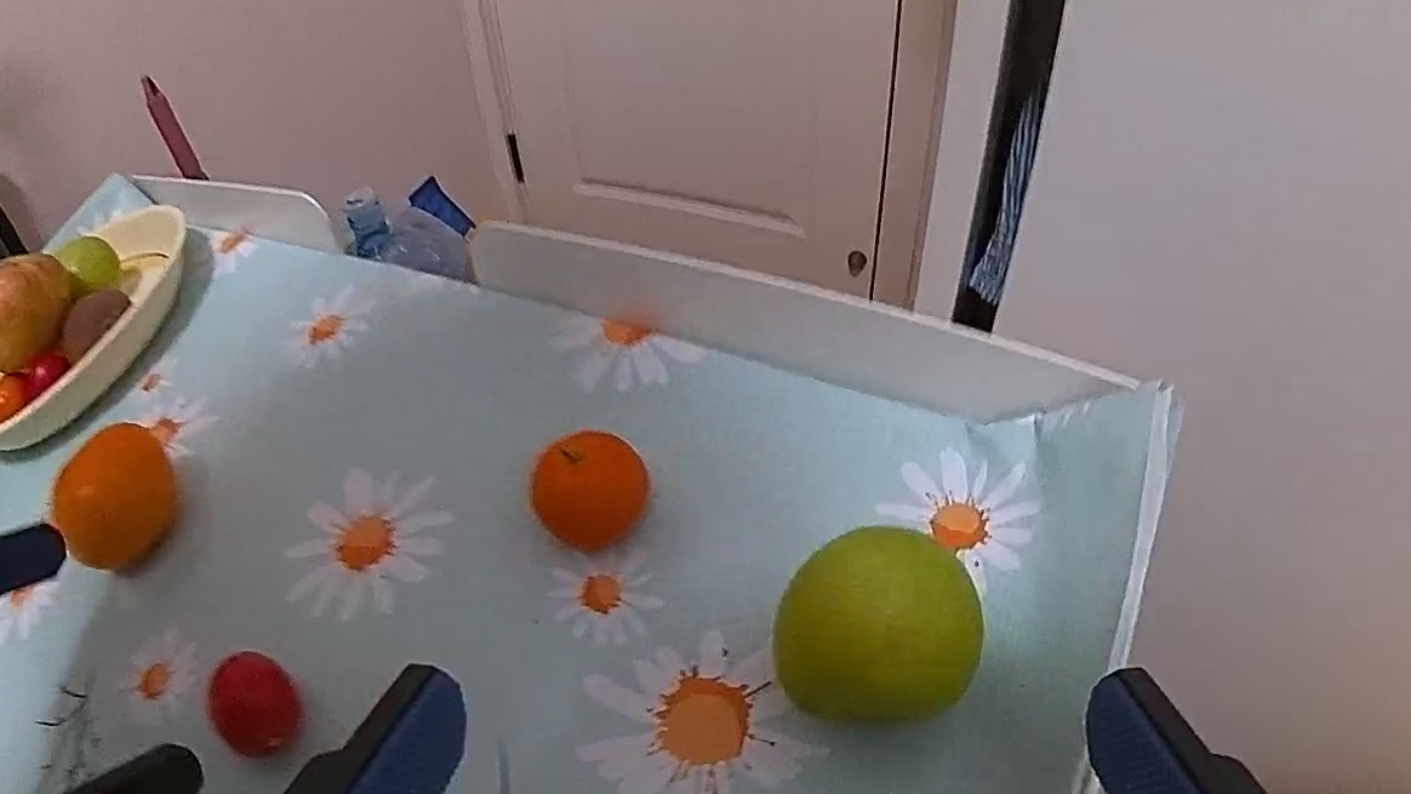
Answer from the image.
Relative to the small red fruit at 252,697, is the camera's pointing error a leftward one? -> no
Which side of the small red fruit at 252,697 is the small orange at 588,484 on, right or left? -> right
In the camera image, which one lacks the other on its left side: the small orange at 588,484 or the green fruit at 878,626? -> the small orange
